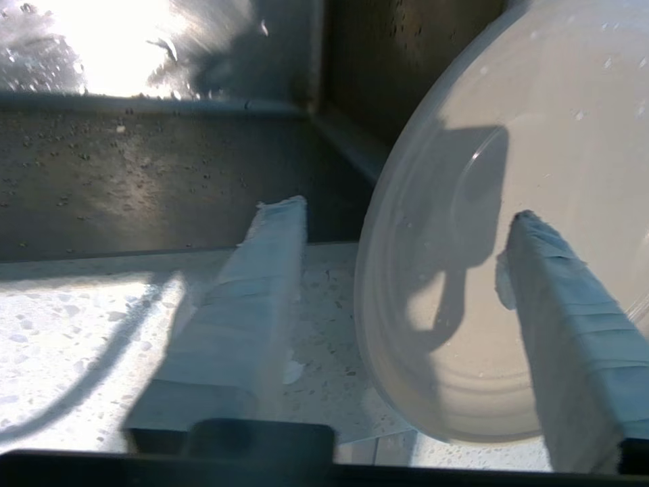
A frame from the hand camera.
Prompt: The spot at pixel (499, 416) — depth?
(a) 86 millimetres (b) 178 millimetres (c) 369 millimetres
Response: b

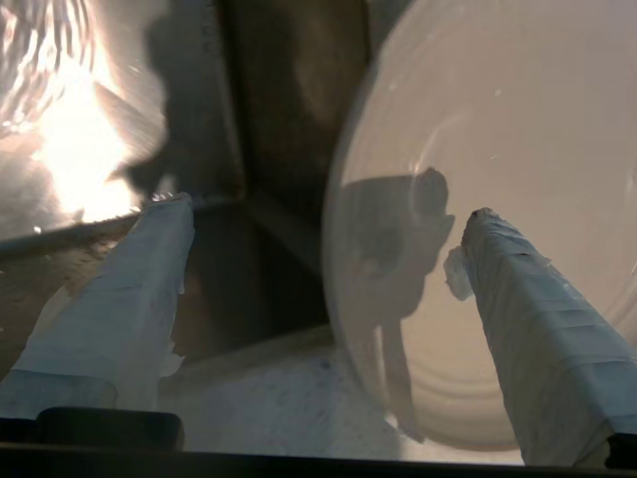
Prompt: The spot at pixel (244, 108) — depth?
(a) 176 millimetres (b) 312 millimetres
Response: b

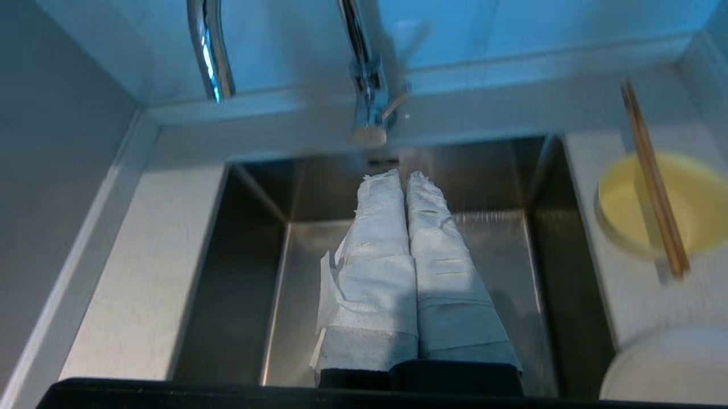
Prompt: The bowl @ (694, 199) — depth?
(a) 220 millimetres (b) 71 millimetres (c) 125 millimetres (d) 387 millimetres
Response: d

